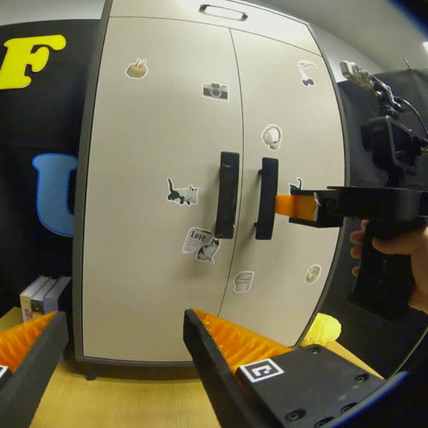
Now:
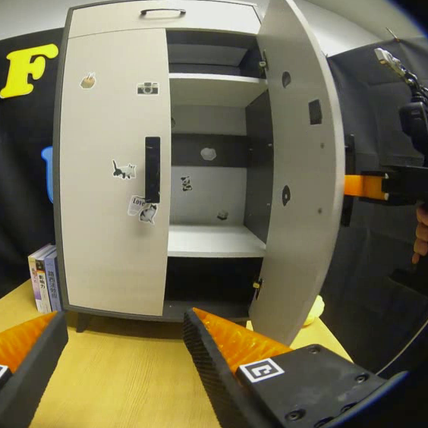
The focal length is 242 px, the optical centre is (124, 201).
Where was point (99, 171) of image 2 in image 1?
[148, 190]
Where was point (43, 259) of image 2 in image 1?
[41, 298]
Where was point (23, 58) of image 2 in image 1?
[24, 46]
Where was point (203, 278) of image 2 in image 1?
hidden
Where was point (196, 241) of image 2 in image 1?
hidden
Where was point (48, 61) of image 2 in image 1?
[53, 53]
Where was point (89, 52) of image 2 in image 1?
[138, 36]
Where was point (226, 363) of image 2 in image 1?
on the gripper
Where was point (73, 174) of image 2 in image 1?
[109, 192]
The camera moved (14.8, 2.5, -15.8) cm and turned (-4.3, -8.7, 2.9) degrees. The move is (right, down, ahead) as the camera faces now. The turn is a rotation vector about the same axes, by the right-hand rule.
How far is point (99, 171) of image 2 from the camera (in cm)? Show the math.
In image 1: (148, 190)
Lens distortion: too large to triangulate
Depth by eye ≈ 52.6 cm
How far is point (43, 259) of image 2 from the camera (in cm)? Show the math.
In image 1: (41, 298)
Lens distortion: too large to triangulate
Depth by eye ≈ 70.0 cm
